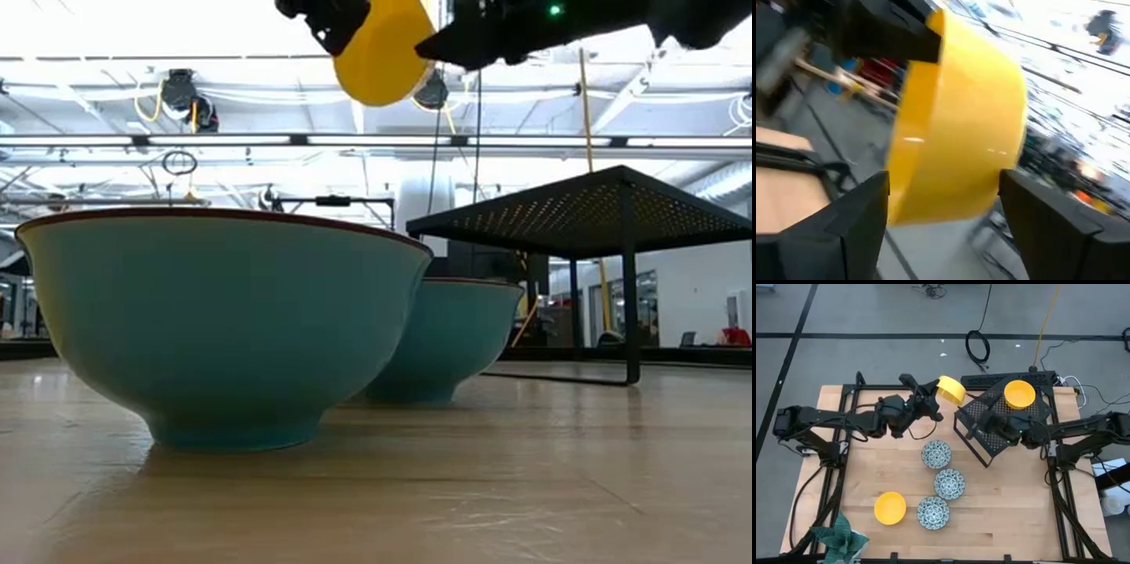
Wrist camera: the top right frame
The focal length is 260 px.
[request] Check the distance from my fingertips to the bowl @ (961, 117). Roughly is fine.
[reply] 1 inch
